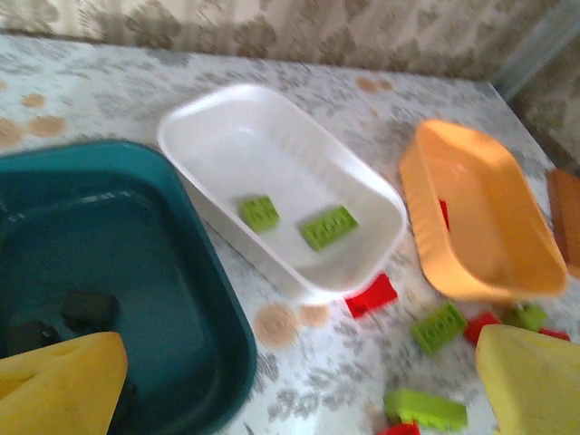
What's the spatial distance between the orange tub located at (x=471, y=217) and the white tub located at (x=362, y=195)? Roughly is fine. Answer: The 3D distance between the orange tub located at (x=471, y=217) and the white tub located at (x=362, y=195) comes to 19 cm.
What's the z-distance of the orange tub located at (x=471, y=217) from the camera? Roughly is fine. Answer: The orange tub located at (x=471, y=217) lies at roughly 49 cm from the camera.
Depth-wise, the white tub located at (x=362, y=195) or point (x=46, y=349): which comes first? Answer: Checking the white tub located at (x=362, y=195) against point (x=46, y=349), the one with less depth is point (x=46, y=349).
